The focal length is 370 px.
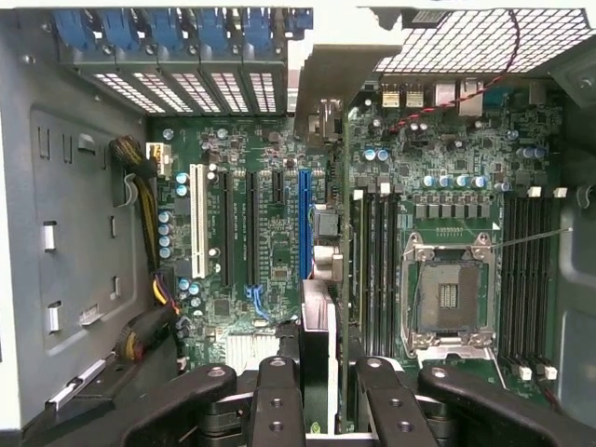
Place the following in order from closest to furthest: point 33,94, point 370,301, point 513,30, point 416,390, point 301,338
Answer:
point 416,390, point 301,338, point 33,94, point 513,30, point 370,301

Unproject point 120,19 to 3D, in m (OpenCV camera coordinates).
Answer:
(-0.076, -0.090, 0.156)

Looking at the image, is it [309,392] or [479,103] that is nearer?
[309,392]

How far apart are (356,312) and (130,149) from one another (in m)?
0.199

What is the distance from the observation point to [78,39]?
0.165m

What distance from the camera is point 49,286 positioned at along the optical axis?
168 millimetres

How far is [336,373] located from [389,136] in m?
0.207

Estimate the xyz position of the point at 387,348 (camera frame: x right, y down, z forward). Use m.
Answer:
(0.073, 0.097, 0.294)

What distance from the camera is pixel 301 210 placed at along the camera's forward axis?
285 mm

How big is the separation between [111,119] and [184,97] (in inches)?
1.86

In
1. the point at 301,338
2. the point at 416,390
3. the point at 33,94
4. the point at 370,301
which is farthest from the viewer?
the point at 370,301

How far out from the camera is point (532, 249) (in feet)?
0.947

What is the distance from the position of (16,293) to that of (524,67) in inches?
12.22

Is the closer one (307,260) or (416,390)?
(416,390)

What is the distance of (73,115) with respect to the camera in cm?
18.6

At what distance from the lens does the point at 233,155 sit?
0.934 feet

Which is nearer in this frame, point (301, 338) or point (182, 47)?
point (301, 338)

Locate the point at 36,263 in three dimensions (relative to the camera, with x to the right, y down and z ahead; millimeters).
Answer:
(-114, 15, 159)

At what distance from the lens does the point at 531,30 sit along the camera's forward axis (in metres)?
0.182

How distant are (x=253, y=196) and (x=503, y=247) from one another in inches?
8.02

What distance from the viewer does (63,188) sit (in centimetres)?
17.9

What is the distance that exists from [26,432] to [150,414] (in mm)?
114

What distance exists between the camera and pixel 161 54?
174mm
